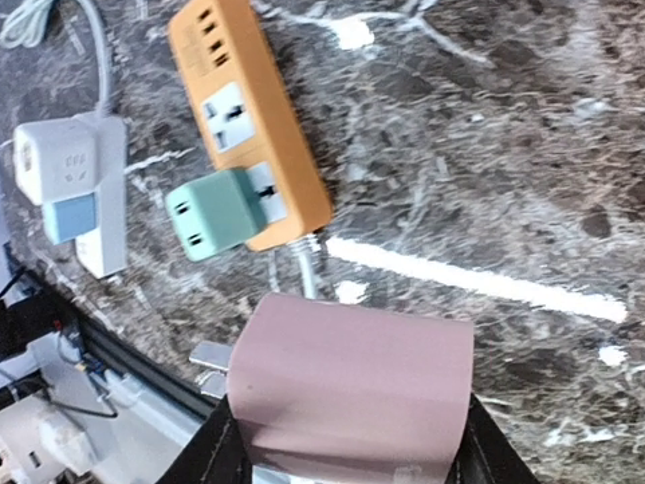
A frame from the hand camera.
the orange plastic power strip located at <248, 126> depth estimate (millimeters) ... 254
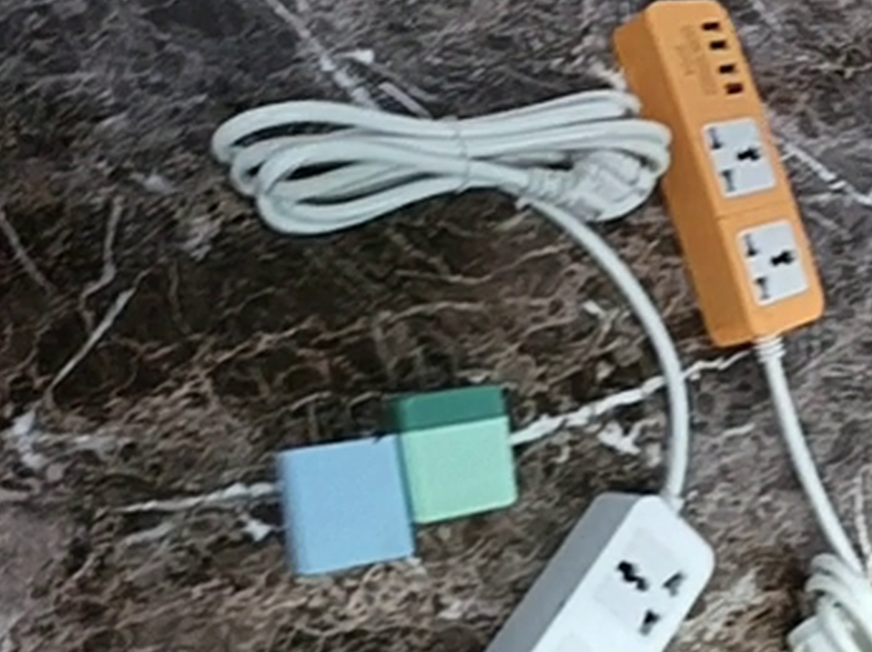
the blue cube located at <342, 491> depth estimate (millimeters) ... 284
